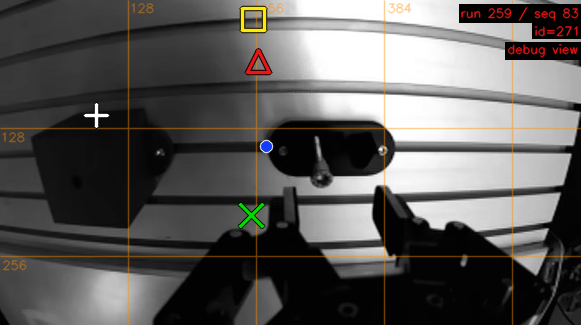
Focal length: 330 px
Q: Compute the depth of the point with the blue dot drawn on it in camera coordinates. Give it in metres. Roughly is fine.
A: 0.28 m
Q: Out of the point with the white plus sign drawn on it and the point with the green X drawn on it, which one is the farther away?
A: the point with the green X drawn on it
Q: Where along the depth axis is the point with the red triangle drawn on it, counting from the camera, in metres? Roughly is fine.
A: 0.25 m
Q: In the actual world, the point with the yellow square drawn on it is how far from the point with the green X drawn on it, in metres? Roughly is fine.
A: 0.17 m
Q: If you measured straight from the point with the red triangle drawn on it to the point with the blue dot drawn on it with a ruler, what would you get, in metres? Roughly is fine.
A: 0.07 m
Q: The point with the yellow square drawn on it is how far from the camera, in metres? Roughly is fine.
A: 0.24 m
